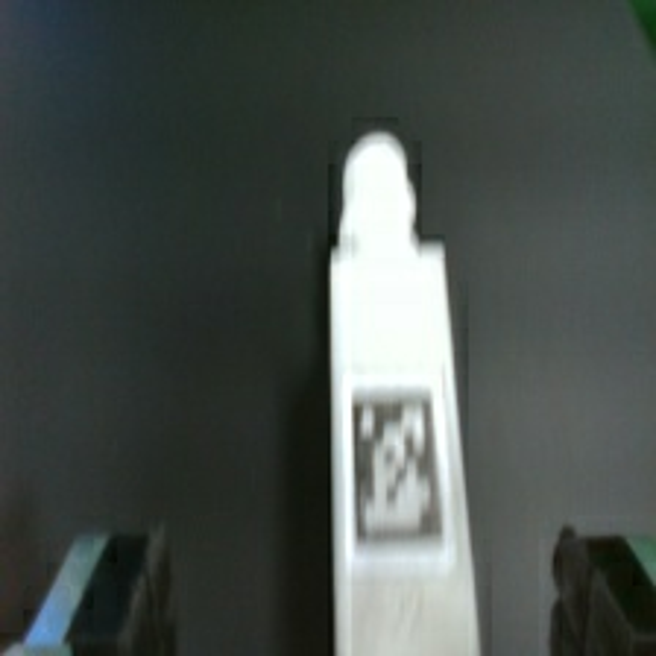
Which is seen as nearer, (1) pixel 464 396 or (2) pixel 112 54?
(1) pixel 464 396

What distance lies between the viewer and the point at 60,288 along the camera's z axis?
0.487ft

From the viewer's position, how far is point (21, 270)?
0.493 feet

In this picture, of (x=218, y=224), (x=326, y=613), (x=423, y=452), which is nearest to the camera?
(x=423, y=452)

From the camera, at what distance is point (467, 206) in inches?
6.15

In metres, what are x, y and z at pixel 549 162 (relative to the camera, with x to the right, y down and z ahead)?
(0.075, -0.031, 0.161)

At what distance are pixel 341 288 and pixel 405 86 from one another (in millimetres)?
74

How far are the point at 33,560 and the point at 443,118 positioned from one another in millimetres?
150

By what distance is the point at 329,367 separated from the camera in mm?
142

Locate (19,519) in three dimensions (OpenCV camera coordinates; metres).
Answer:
(-0.089, 0.031, 0.131)

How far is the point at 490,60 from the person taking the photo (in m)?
0.171

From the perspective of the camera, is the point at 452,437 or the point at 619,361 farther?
the point at 619,361

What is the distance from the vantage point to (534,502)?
0.439 ft

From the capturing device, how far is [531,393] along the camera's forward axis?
14.1 cm

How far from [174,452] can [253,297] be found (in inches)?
1.39

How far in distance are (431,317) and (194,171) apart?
0.091 meters

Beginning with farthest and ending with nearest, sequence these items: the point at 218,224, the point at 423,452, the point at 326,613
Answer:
the point at 218,224 > the point at 326,613 > the point at 423,452

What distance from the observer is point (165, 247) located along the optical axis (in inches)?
5.96

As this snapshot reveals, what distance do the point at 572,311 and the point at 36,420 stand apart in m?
0.166

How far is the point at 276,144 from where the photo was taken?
6.38 inches

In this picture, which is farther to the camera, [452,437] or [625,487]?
[625,487]

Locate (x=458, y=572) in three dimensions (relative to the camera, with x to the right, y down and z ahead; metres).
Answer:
(0.026, 0.029, 0.097)

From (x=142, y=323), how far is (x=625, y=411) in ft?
0.489
